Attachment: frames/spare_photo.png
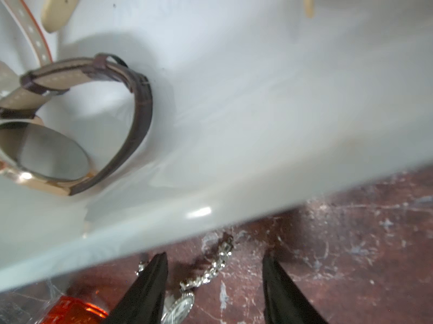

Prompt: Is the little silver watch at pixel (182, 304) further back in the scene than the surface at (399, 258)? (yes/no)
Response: Yes

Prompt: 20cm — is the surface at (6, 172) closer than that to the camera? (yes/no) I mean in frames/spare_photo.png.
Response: Yes

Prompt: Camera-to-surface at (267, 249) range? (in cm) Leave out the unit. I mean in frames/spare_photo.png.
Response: 10.3

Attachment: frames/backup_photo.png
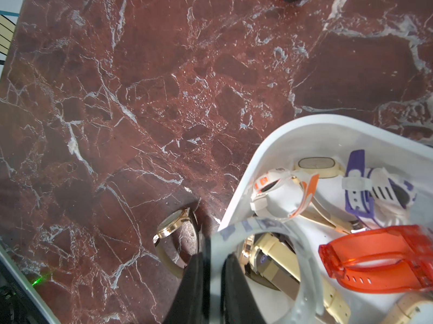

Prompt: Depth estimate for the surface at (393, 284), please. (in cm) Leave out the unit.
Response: 14.2

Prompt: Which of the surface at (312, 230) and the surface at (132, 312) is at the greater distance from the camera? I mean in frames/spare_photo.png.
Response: surface at (312, 230)

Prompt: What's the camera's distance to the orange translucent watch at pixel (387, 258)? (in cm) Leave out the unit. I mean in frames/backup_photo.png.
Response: 13.0

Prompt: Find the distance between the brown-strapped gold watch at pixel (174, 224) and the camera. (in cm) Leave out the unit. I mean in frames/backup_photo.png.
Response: 19.3

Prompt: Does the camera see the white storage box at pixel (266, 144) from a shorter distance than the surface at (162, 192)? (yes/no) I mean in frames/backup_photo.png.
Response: Yes

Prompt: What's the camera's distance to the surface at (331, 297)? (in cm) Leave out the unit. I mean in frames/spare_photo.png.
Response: 10.3

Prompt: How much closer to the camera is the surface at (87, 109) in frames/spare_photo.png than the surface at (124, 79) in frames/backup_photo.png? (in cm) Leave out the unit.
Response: 14.9

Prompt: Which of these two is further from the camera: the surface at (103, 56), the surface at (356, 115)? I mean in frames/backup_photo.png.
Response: surface at (103, 56)

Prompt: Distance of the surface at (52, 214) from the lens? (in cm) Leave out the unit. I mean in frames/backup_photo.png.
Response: 29.5

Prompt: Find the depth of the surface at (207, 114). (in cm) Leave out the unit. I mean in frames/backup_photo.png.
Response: 21.5

